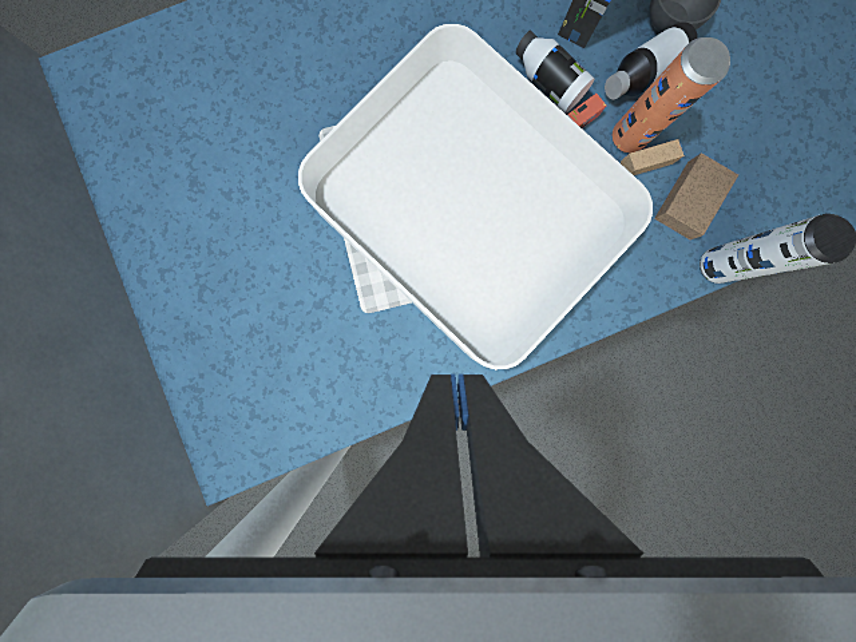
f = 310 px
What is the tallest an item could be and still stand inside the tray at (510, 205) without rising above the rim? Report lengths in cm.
about 5 cm
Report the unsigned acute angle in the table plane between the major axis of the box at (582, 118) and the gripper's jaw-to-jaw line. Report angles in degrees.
about 37°
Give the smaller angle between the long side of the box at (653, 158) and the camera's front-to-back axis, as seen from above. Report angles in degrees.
about 71°
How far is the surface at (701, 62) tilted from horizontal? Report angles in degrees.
about 0°
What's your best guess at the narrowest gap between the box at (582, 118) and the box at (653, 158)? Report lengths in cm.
about 7 cm
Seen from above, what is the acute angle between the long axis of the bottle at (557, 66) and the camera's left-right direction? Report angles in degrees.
about 46°
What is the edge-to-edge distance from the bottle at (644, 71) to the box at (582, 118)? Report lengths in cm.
about 2 cm
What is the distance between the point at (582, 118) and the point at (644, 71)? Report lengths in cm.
about 9 cm
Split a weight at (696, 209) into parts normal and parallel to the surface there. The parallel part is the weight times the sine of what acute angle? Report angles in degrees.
about 0°
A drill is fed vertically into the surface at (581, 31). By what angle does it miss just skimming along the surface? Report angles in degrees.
about 0°
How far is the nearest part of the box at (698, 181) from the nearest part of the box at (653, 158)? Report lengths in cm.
about 2 cm
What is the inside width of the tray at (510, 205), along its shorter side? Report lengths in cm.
about 31 cm
